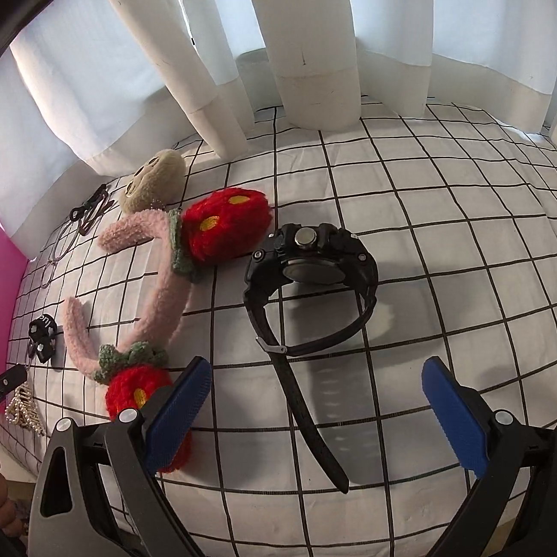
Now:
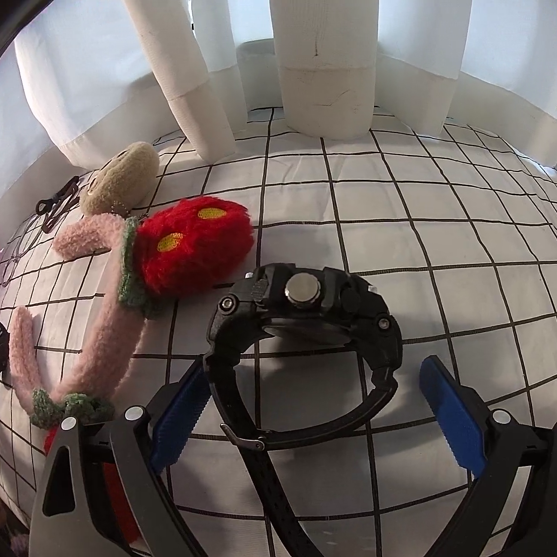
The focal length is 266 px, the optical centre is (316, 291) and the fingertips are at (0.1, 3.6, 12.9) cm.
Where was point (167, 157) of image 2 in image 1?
[190, 159]
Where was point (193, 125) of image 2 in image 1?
[211, 131]
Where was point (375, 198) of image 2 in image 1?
[365, 176]
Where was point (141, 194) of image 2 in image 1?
[173, 192]
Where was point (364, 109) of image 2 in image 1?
[351, 103]
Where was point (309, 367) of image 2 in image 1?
[320, 303]
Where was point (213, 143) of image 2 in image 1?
[229, 144]
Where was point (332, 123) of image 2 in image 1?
[326, 118]
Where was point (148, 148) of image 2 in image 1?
[175, 154]
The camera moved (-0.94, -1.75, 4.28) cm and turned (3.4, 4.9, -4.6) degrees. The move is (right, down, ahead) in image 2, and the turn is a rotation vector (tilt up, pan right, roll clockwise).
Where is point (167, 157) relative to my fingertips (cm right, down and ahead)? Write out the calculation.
Match in image 1: (190, 159)
Lens distortion: too large to triangulate
Estimated depth ≈ 20.1 cm
Right of the camera ≈ -14.3 cm
Down from the camera ≈ -12.9 cm
Offset = (right, down, depth) - fingertips = (-14.3, -12.9, 20.1) - (0.1, 3.6, 12.9) = (-14.4, -16.5, 7.2) cm
Between the fingers? no
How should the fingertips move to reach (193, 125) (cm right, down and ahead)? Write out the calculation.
Match in image 1: (211, 131)
Lens distortion: too large to triangulate
Estimated depth ≈ 15.3 cm
Right of the camera ≈ -9.2 cm
Down from the camera ≈ -12.4 cm
Offset = (right, down, depth) - fingertips = (-9.2, -12.4, 15.3) - (0.1, 3.6, 12.9) = (-9.3, -16.0, 2.4) cm
Between the fingers? no
